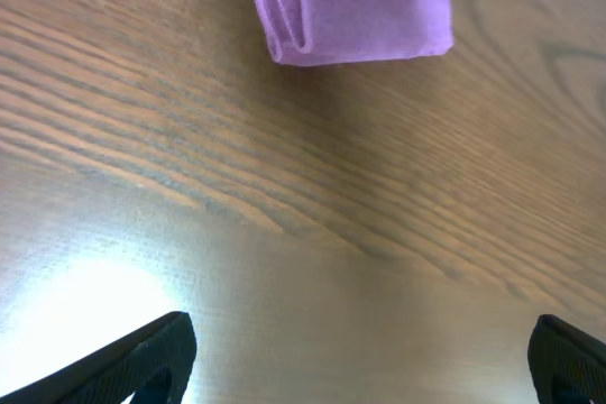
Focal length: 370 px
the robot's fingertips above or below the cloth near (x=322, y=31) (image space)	Below.
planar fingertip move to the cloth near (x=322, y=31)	2.3cm to the left; 6.8cm up.
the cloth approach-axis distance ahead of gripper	18.8cm.
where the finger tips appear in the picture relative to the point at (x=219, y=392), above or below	Above.
